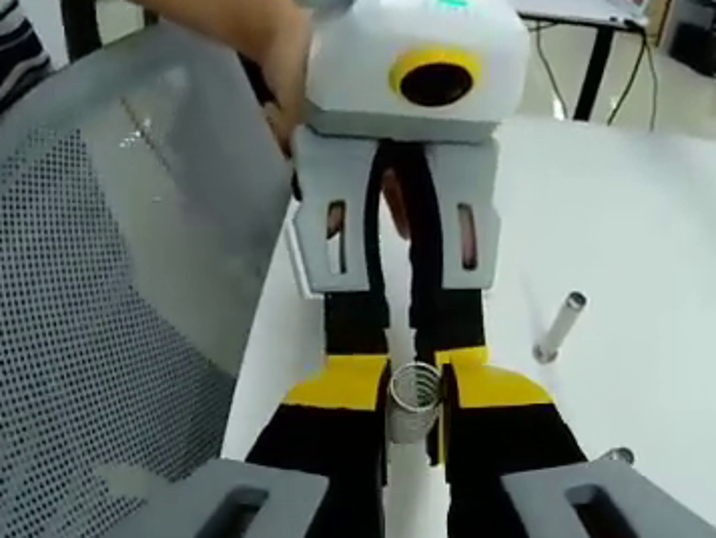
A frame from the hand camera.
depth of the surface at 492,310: 288mm
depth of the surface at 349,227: 154mm
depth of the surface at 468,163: 161mm
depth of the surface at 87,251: 204mm
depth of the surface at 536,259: 321mm
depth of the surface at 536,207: 367mm
